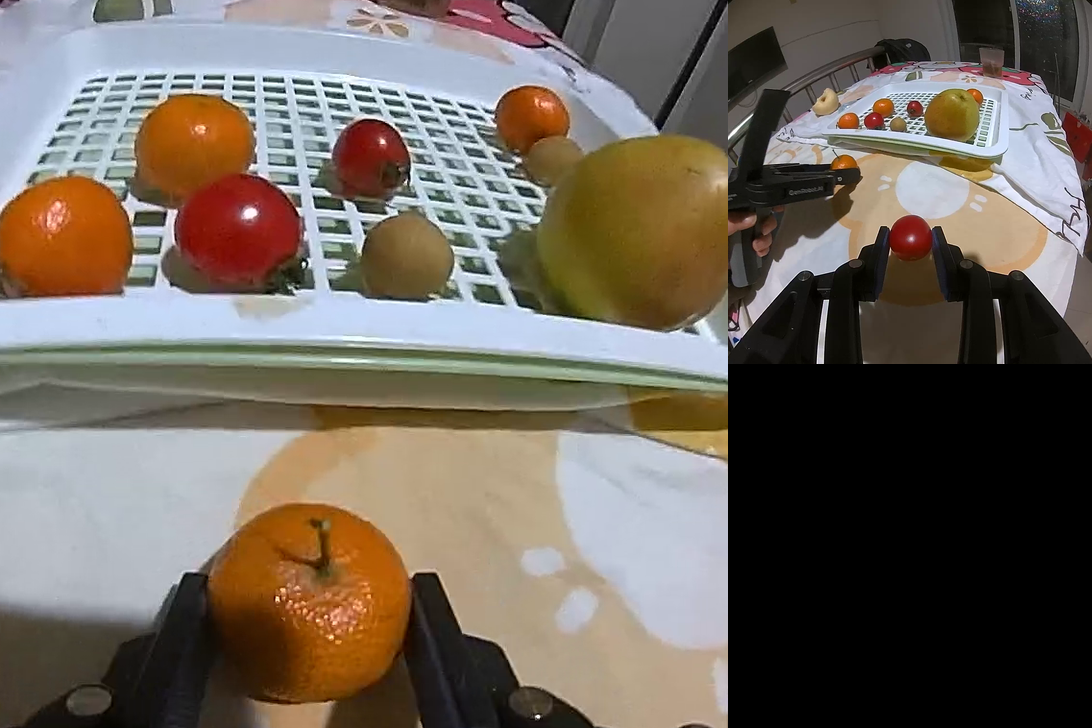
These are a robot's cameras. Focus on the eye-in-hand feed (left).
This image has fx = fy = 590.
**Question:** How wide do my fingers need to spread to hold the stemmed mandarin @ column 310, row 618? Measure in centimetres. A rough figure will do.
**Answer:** 4 centimeters

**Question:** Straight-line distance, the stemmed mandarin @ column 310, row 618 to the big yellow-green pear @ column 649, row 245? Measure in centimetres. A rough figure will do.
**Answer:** 14 centimeters

